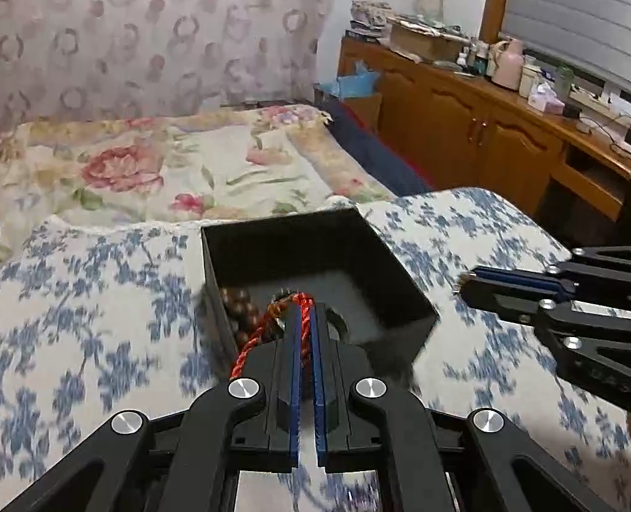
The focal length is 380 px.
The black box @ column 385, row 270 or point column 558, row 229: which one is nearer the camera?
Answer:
Going with the black box @ column 385, row 270.
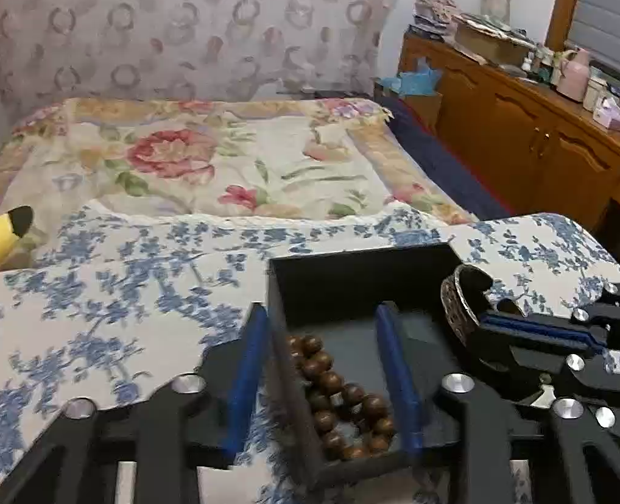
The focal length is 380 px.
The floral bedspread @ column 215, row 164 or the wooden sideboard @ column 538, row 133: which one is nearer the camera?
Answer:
Going with the floral bedspread.
